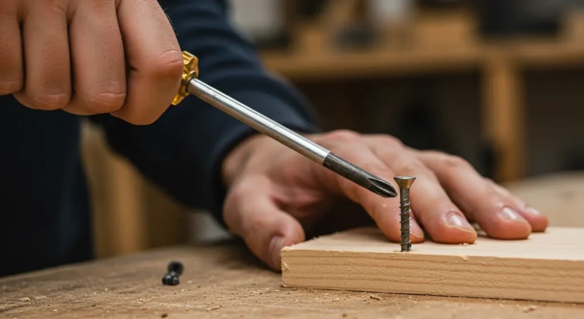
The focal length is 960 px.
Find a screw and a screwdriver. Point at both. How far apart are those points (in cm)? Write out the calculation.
Screw: pixel (405, 210), depth: about 40.9 cm
Screwdriver: pixel (275, 129), depth: about 41.6 cm
Gap across the image: about 6.5 cm
Depth gap = 41.6 - 40.9 = 0.7 cm
Total distance = sqrt(gap across the image^2 + depth gap^2) = sqrt(6.5^2 + 0.7^2) = 6.5 cm
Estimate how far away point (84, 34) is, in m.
0.387
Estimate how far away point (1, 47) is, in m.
0.374
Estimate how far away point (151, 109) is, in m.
0.409
